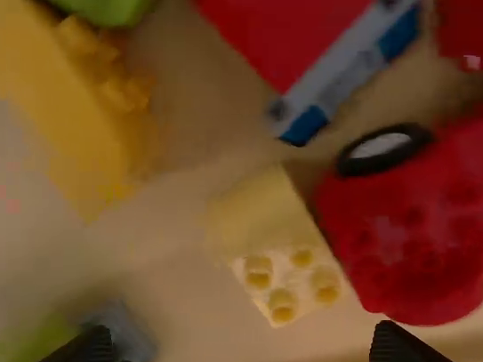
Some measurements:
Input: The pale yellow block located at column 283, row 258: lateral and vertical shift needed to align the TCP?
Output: 0.5 in right; 0.3 in up.
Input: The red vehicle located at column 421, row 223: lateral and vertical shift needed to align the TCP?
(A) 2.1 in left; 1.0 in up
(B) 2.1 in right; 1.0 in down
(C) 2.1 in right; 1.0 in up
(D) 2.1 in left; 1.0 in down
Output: (C) 2.1 in right; 1.0 in up
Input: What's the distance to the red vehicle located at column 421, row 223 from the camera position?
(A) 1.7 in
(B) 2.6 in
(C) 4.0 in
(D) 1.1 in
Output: (C) 4.0 in
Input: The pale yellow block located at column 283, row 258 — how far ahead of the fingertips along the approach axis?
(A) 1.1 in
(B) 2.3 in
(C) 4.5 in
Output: (A) 1.1 in
